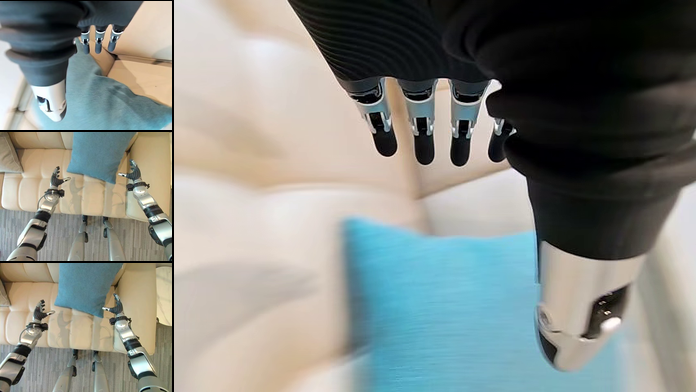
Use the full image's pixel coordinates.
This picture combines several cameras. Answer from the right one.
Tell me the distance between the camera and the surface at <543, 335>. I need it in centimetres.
The surface at <543, 335> sits about 8.4 cm away.
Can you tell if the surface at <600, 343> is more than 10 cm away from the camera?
No
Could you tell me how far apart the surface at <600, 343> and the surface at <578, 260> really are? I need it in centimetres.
Around 3.1 cm.
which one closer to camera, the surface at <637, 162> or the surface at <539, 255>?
That's the surface at <637, 162>.
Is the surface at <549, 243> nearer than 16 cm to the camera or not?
Yes
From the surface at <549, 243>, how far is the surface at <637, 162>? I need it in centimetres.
About 2.7 cm.
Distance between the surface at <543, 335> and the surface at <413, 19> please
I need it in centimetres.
They're about 10.0 cm apart.
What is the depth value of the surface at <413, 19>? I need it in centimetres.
The surface at <413, 19> sits about 6.6 cm away.
